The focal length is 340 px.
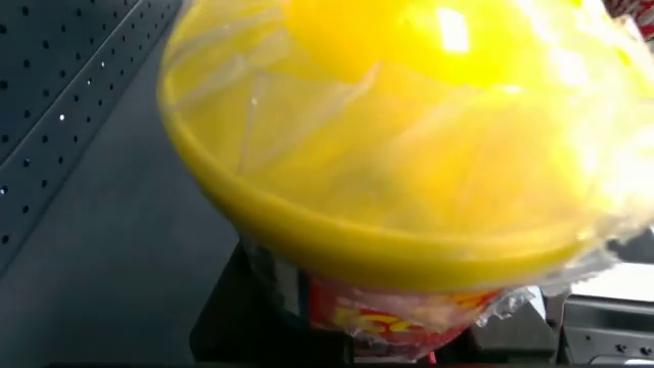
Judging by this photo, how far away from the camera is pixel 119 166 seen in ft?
0.974

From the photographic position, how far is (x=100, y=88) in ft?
1.063

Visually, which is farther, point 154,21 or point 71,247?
point 154,21

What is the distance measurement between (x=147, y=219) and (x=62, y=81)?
0.139m

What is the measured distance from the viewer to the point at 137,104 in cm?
35.0

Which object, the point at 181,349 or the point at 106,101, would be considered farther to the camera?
the point at 106,101

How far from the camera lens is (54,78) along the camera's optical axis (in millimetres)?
269

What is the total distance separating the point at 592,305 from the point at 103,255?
519mm

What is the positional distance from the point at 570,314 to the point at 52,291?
0.522 m

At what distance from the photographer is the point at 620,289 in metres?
0.398

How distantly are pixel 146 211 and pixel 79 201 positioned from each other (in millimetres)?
57

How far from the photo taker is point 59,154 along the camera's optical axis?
0.275m

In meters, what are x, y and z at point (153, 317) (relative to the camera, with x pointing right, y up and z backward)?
(-0.113, -0.084, -0.219)

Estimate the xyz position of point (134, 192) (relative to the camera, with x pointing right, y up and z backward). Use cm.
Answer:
(-16.0, -0.3, -28.0)

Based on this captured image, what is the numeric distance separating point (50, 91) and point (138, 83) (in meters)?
0.117

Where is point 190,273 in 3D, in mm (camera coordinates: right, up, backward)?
(-96, -60, -238)

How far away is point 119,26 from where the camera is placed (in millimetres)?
355

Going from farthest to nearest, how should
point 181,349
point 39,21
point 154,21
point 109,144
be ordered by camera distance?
point 154,21, point 109,144, point 39,21, point 181,349

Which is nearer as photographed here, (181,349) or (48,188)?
(181,349)

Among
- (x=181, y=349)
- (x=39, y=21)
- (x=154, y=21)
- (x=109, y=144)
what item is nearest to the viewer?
(x=181, y=349)

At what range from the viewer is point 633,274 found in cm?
40.6

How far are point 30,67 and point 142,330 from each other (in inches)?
8.22

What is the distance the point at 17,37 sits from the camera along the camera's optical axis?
0.780 feet
